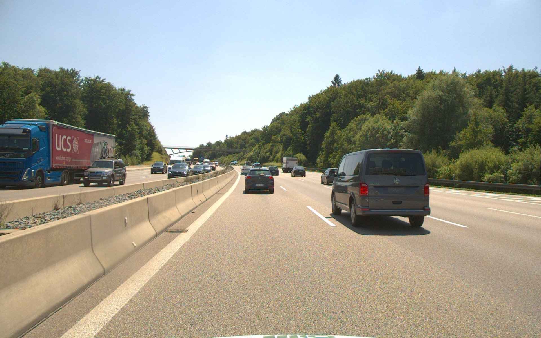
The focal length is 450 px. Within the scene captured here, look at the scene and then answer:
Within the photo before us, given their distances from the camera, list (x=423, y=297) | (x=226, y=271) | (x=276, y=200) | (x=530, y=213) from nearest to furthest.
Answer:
(x=423, y=297)
(x=226, y=271)
(x=530, y=213)
(x=276, y=200)

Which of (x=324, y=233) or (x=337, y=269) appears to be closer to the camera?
(x=337, y=269)

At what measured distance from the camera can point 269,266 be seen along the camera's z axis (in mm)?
7184

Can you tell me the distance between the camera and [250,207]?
1761cm

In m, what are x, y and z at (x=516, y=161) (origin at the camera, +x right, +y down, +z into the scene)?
(25.05, -0.48, 47.14)

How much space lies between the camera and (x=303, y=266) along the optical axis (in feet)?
23.2

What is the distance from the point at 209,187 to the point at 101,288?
17292mm

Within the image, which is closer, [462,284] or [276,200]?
[462,284]

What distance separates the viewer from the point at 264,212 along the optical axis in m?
15.7

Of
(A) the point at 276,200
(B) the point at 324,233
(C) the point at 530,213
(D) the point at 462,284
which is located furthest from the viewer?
(A) the point at 276,200

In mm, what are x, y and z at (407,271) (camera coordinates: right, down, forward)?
(1987, 1514, 6829)

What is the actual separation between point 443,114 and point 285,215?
59906 millimetres

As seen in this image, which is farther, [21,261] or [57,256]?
[57,256]

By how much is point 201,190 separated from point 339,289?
1423cm

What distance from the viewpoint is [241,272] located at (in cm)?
672

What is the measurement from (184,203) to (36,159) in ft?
57.6

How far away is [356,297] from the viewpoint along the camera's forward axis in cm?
551

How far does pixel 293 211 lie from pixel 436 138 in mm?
60534

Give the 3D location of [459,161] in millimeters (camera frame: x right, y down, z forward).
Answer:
(21516, -512, 53031)

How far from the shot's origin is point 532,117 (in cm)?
7357

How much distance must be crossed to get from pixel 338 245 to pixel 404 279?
2.75 meters

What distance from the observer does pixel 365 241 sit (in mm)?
9581

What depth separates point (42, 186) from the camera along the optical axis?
28.0 meters
